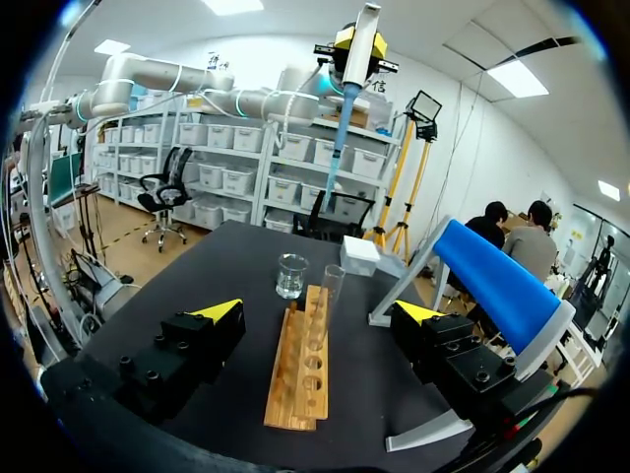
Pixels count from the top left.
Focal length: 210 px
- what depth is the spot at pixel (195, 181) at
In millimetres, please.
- 1985 millimetres or so.
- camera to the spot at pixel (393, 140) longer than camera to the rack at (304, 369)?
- Yes
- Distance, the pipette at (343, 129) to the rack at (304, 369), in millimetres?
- Roughly 274 millimetres in a straight line.
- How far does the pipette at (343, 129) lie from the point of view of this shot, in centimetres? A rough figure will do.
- About 20 centimetres.
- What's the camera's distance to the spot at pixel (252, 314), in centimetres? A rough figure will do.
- Roughly 37 centimetres.
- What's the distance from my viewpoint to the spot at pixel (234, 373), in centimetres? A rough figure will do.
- Roughly 24 centimetres.
